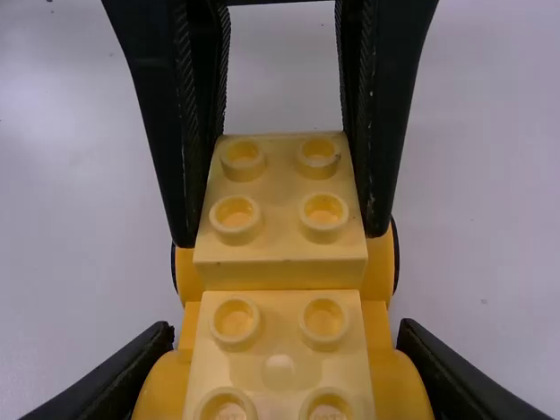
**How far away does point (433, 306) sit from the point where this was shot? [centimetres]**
about 10.9 centimetres

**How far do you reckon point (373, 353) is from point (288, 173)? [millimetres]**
about 42 millimetres

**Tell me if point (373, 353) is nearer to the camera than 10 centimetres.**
yes

